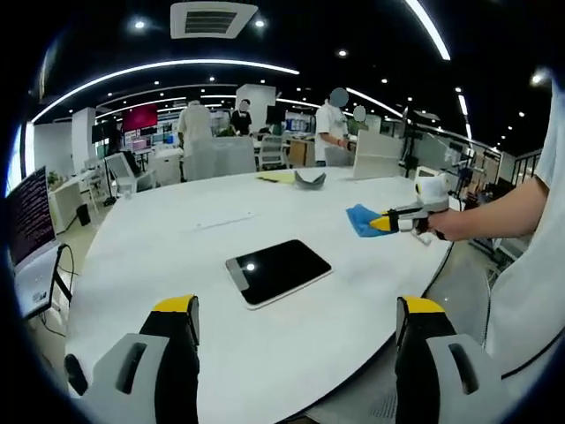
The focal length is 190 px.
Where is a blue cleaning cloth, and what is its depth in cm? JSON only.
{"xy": [359, 215], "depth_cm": 40.0}
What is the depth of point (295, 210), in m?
0.756
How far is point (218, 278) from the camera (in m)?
0.395
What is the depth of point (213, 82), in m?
4.275
